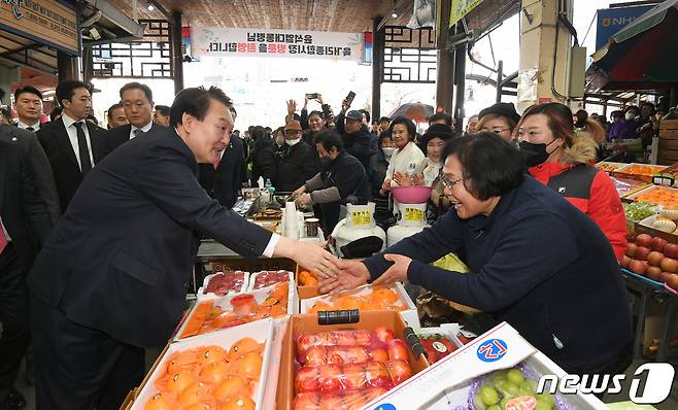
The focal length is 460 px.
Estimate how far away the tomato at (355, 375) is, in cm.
140.1
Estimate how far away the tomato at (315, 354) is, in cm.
152.1
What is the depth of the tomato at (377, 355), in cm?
154.2
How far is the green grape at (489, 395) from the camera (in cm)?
112.8
